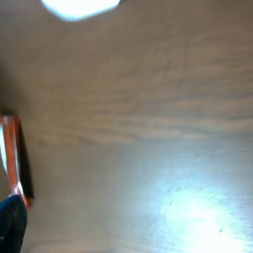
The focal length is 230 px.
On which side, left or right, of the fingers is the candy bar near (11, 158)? Left
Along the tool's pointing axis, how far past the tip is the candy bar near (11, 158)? 9.9 inches
